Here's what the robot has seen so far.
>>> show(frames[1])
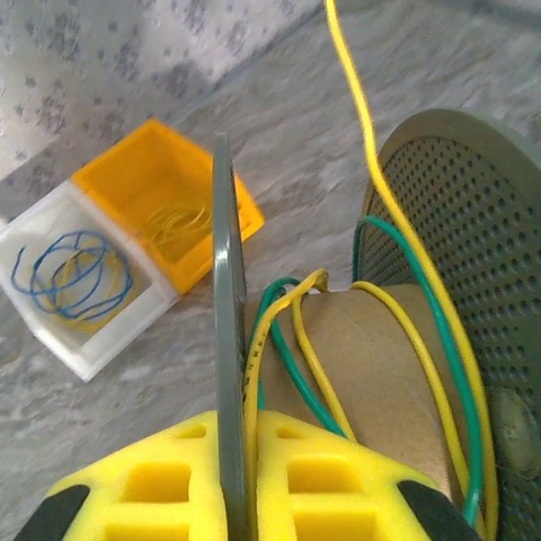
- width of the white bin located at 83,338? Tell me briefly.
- Somewhere near 12.1 cm.
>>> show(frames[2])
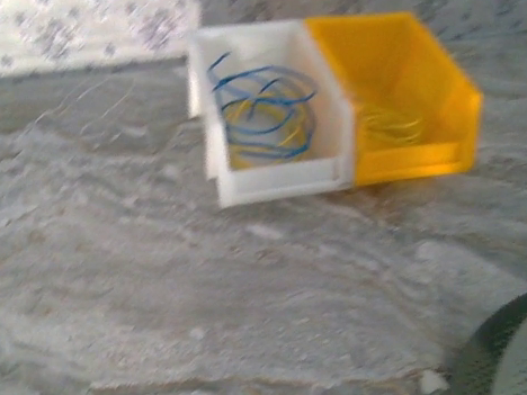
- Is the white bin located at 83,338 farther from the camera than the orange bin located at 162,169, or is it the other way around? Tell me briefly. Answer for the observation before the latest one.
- My answer is the orange bin.
